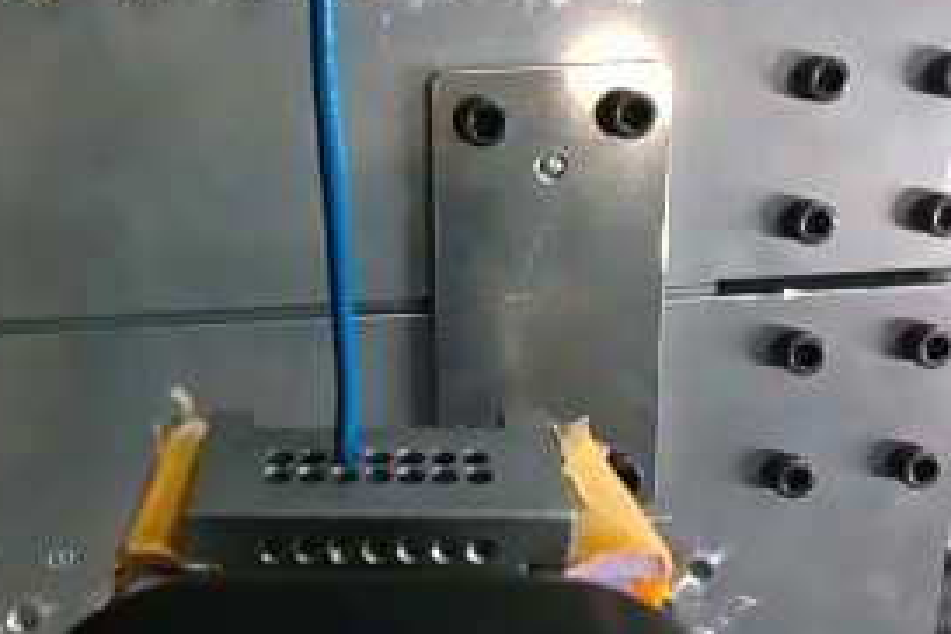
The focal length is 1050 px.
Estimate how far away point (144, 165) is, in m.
0.22
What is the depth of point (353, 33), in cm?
21.3
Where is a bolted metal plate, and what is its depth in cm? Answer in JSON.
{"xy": [548, 200], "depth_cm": 22.0}
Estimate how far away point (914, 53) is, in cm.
22.3
